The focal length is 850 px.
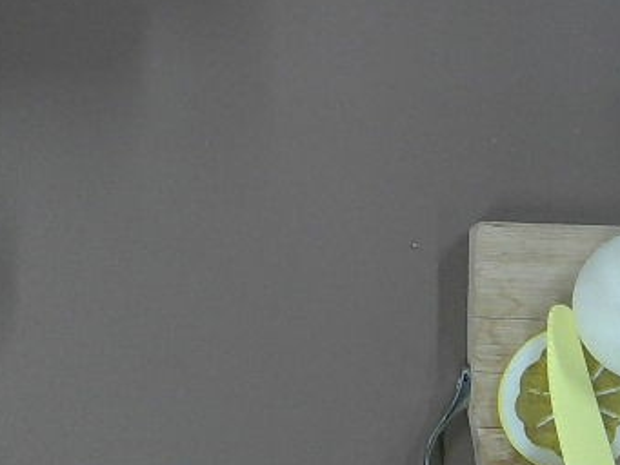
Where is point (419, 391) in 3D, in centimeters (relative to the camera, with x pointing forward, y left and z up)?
(36.0, -4.7, -6.8)

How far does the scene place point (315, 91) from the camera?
0.376 meters

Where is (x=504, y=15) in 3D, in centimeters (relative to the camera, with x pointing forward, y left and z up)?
(37.9, -8.8, 9.8)

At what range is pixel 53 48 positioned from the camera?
0.381 meters

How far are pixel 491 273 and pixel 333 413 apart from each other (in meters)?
0.089

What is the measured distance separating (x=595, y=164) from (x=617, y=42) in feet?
0.187

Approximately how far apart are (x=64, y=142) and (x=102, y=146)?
0.056 feet

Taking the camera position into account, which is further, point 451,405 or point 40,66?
point 40,66

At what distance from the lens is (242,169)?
1.223 ft

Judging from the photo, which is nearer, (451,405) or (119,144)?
(451,405)

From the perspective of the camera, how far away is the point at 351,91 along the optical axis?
0.376 m

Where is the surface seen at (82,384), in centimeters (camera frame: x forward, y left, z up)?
(36.4, 9.7, -6.5)

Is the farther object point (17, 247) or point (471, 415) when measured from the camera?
point (17, 247)

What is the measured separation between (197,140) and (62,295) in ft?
0.290

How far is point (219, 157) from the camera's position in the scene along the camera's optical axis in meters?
0.374

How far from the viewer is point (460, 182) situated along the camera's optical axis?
0.370 m

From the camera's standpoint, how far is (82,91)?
379mm

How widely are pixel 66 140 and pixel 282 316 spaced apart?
0.404ft

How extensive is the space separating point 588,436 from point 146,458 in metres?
0.181

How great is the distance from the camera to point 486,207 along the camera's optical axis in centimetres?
36.8

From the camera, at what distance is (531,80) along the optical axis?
37.5 cm
